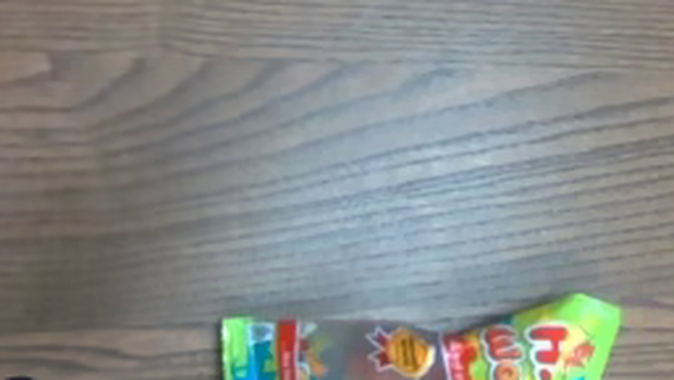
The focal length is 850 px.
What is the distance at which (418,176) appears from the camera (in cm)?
42.0

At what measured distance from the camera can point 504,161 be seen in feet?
1.395

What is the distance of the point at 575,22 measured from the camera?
438 millimetres

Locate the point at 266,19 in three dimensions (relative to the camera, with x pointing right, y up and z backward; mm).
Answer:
(-33, 83, -421)

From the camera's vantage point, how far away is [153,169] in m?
0.409

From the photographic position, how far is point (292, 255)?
41.0 centimetres

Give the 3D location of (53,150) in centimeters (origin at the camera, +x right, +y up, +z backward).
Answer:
(-12.3, 1.8, -40.6)

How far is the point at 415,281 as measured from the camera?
41.5 cm

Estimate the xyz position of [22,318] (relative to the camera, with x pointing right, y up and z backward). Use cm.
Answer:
(-13.1, -5.4, -39.7)

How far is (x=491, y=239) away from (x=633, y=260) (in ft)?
0.254

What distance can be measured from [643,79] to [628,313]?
12.5cm

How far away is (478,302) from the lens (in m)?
0.417

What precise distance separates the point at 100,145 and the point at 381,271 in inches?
5.49

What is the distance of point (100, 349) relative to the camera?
399 millimetres

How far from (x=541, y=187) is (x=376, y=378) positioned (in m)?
0.129

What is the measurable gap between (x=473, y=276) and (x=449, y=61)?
10.9 centimetres

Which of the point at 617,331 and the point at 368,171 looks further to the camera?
the point at 368,171

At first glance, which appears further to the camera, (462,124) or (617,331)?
(462,124)

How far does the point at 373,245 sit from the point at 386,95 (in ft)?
0.242

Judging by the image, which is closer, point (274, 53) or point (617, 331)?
point (617, 331)

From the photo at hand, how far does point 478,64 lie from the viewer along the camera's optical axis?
1.410ft
